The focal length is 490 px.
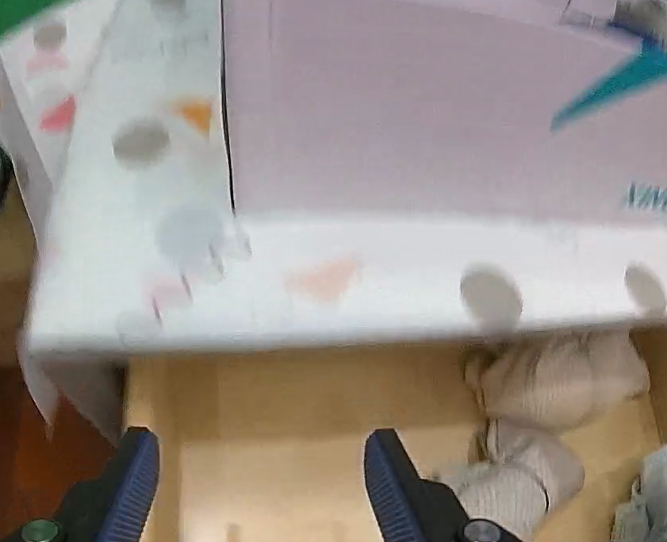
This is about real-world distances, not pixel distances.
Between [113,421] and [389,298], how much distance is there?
18.1cm

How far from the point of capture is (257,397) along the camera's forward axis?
0.314 meters

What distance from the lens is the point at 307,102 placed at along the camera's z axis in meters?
0.175

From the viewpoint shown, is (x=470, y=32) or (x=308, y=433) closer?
(x=470, y=32)

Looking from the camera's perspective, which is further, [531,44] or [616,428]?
[616,428]

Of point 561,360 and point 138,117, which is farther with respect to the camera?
point 561,360

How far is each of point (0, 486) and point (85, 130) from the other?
54.7 centimetres

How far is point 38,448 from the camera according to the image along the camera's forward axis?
542 millimetres

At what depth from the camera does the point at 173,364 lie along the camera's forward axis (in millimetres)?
301

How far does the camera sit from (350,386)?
0.329 metres

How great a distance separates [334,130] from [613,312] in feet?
0.545

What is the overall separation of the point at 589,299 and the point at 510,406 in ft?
0.335

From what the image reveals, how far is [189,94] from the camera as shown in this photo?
272 mm

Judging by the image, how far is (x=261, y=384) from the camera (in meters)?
0.320

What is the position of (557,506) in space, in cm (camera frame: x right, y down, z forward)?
(15.2, 14.7, 26.6)

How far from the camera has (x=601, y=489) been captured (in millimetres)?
306

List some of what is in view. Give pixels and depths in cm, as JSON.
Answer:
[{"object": "pale cardboard box", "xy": [427, 77], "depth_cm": 17.0}, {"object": "patterned cover", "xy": [347, 275], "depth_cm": 21.1}]

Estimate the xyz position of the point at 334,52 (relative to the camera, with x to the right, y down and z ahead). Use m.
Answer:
(0.002, -0.076, 0.158)
